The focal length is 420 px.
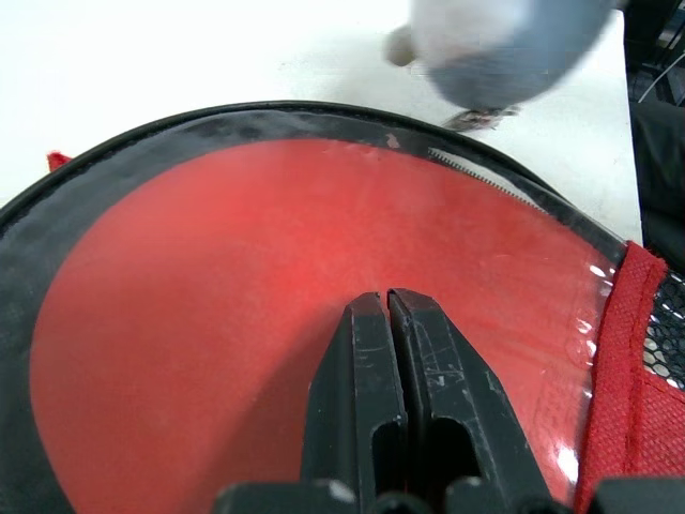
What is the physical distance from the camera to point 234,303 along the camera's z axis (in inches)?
4.33

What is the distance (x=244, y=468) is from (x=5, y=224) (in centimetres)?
9.1

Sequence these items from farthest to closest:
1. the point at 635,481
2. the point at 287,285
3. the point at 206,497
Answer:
the point at 287,285 → the point at 206,497 → the point at 635,481

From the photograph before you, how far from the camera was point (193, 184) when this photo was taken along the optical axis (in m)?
0.133

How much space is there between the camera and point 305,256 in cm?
12.2

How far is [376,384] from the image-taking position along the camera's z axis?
0.065 metres

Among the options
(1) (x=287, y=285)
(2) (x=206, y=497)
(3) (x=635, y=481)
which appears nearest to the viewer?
(3) (x=635, y=481)

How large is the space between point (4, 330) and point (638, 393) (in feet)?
0.504

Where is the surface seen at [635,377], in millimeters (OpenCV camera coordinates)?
(76, 31, 107)

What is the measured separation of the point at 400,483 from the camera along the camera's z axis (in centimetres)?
6.3

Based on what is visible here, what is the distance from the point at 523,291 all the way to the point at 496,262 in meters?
0.012

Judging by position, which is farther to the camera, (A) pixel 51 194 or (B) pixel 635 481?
(A) pixel 51 194

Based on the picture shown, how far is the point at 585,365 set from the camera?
4.33 inches

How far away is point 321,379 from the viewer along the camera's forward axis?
7.0 centimetres

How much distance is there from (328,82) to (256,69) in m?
0.040

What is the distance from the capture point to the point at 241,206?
0.131 meters

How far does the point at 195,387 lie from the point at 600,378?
10.1 cm

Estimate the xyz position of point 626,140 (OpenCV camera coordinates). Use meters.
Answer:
(0.152, -0.063, 0.219)

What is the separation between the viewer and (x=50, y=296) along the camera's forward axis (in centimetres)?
10.3

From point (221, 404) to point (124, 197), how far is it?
0.072 meters

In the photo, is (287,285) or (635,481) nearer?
(635,481)

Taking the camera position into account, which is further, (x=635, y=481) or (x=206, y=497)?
(x=206, y=497)

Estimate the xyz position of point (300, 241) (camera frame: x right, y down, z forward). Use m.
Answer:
(-0.012, -0.005, 0.125)
